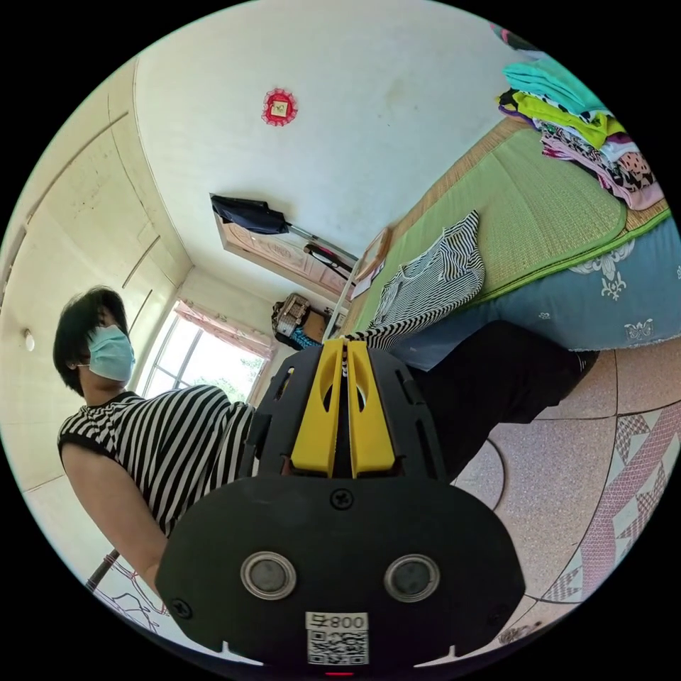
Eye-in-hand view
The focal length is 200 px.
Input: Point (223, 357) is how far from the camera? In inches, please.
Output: The depth is 126.9 in.
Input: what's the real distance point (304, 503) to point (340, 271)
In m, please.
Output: Roughly 1.937 m.
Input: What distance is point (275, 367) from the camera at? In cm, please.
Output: Around 331.2 cm.
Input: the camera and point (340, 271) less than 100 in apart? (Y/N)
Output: Y.
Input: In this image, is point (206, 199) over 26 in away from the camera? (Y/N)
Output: Y.
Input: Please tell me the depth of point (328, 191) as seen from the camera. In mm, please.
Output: Roughly 1179 mm.
